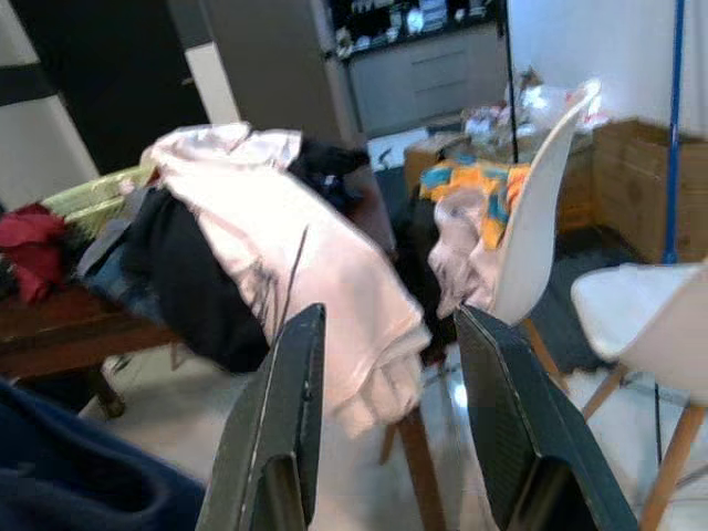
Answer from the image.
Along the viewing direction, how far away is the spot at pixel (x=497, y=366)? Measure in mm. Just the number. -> 83
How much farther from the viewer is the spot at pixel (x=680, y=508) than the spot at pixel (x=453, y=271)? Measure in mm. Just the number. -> 197
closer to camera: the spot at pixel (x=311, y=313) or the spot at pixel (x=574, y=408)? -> spot at pixel (x=574, y=408)
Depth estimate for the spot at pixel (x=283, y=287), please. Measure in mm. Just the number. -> 423
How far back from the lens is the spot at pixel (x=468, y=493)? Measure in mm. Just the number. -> 997
